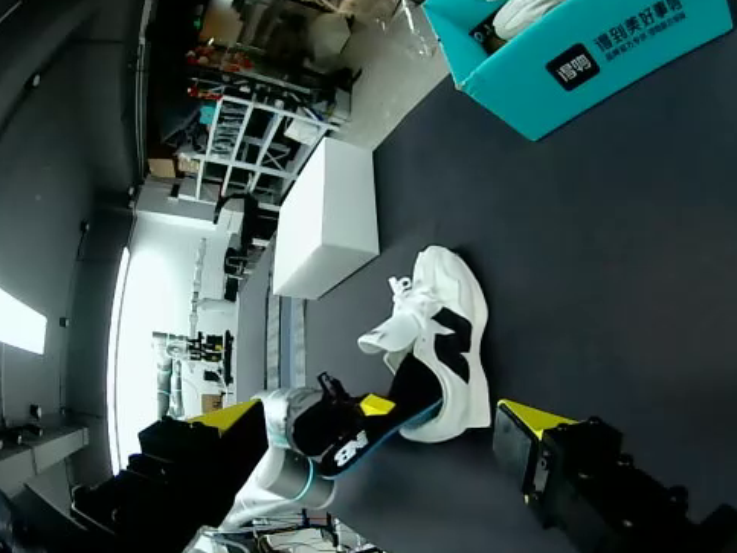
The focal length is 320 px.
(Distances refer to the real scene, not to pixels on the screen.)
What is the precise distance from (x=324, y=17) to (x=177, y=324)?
16.753 ft

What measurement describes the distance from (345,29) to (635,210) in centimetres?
515.8

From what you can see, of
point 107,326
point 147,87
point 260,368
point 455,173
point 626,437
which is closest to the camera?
point 626,437

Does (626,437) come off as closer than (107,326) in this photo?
Yes

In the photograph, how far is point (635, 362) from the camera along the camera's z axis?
0.777 feet

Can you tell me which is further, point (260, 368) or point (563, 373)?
point (260, 368)

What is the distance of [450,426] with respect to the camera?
1.214 ft

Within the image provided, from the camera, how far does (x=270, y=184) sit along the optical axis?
14.586 ft

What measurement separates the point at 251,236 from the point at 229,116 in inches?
56.31

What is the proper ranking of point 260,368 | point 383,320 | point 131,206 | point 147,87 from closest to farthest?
point 383,320 → point 260,368 → point 147,87 → point 131,206

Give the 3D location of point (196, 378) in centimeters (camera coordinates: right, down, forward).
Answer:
(-229.8, 131.6, 365.8)

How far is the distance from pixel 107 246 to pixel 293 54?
13.709 feet

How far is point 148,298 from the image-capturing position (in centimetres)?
385.6

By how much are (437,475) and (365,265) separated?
1.596ft

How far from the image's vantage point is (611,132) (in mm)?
280

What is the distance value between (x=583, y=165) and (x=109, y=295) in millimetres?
5218

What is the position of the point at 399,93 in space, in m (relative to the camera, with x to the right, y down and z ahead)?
(0.243, -1.548, 2.398)

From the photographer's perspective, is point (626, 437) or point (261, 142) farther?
point (261, 142)

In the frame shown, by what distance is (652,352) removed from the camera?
22.2cm

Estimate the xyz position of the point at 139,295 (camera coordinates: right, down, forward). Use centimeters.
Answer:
(-333.9, 24.1, 380.3)

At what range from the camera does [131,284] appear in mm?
3786

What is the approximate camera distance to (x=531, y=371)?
13.85 inches

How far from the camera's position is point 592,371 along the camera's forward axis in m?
0.280
